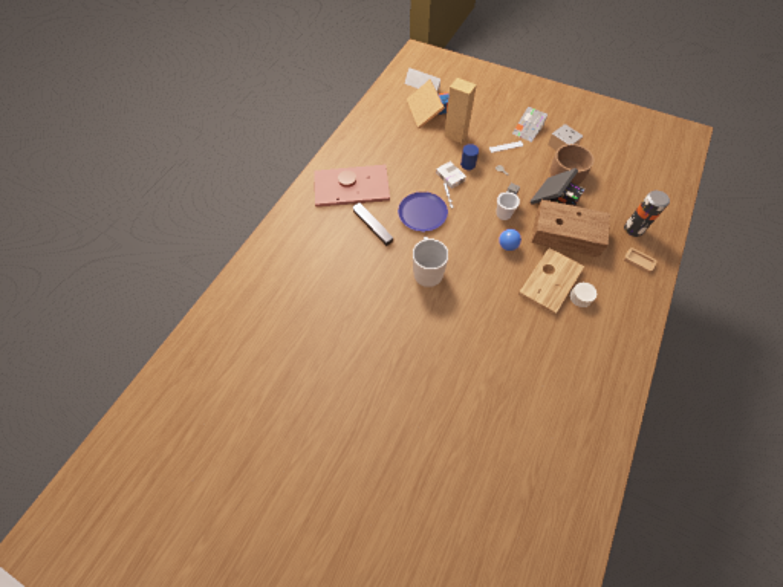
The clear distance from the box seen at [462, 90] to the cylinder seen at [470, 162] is 0.067 metres.
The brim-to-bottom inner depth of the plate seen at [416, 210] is 0.008 metres.
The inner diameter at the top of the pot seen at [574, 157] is 0.099 metres.
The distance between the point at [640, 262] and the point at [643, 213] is 0.127 metres.
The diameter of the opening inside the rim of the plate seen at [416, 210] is 0.139 metres.
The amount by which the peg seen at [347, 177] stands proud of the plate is 0.014 metres.
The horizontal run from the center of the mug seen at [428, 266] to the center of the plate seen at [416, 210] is 0.202 metres.
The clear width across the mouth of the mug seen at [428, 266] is 0.082 metres.
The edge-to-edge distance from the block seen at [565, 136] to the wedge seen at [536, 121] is 0.047 metres.
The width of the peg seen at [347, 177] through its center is 0.054 metres.
